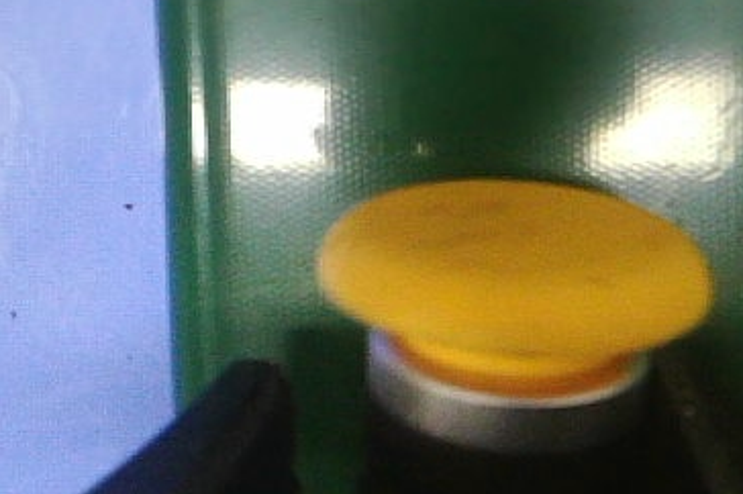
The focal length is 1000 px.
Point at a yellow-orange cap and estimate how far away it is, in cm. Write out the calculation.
Pixel: (515, 286)
Opposite edges: (323, 287), (711, 287)
Size in the image = 711 - 323 = 388 px
True size: about 4.5 cm
Depth = focal length * true size / size in the image = 1000 * 4.5 / 388 = 11.6 cm
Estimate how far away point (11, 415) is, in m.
0.207
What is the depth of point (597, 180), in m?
0.132
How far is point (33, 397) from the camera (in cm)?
20.6
